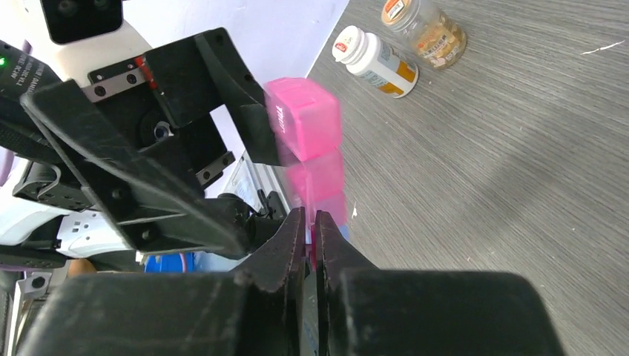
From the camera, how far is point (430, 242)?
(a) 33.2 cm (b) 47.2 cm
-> a
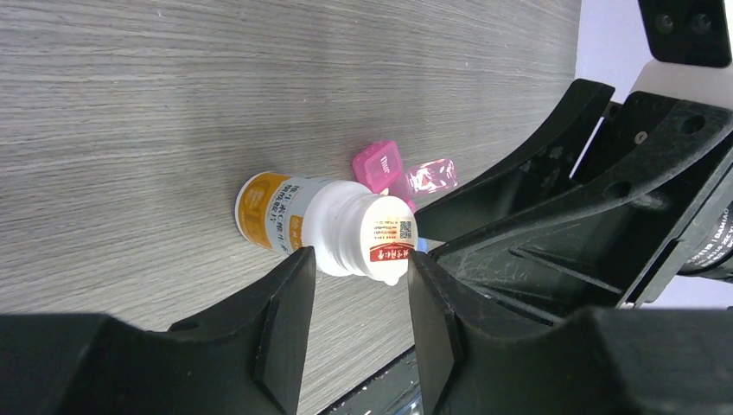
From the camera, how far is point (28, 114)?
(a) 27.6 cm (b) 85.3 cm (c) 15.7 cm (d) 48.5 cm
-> c
